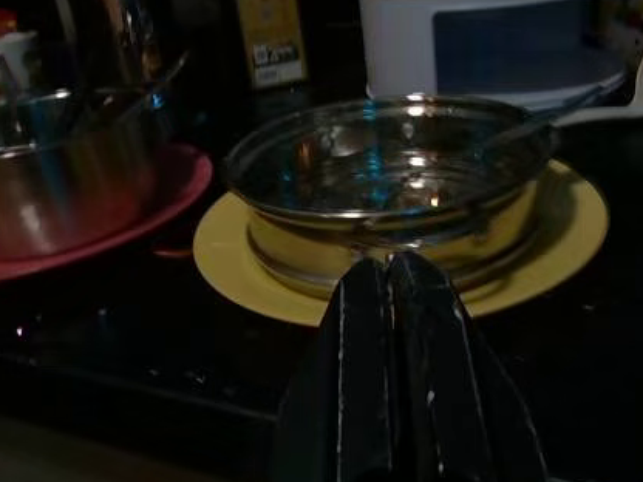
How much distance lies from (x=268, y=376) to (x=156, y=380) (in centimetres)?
4.9

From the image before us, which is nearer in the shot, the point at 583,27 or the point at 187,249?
the point at 187,249

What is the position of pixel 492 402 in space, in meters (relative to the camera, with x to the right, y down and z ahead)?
(0.020, 0.019, 0.075)

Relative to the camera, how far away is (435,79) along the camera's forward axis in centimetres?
49.6

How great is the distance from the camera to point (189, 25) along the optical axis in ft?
2.032

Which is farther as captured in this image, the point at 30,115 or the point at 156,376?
the point at 30,115

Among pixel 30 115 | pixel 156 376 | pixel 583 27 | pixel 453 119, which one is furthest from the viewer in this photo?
pixel 583 27

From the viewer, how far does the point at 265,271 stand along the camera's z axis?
326mm

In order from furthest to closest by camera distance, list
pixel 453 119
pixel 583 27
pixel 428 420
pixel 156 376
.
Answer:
pixel 583 27, pixel 453 119, pixel 156 376, pixel 428 420

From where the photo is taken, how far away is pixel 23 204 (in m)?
0.370

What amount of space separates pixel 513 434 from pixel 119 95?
0.449m

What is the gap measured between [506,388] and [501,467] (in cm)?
1.1

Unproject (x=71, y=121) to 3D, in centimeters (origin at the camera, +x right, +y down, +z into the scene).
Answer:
(-18.2, -8.7, 46.0)

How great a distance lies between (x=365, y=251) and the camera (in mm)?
272

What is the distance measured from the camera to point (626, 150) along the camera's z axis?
1.364 ft

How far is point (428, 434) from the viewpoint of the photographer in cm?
7.0

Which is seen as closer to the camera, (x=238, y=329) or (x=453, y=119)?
(x=238, y=329)

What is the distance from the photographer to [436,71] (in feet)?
1.624

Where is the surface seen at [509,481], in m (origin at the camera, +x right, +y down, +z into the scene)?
(0.020, 0.025, 0.067)

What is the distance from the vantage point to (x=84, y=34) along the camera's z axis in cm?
61.3

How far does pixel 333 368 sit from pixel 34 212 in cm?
34.0

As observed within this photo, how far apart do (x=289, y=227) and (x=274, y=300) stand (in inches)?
1.37

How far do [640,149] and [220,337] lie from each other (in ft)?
1.009
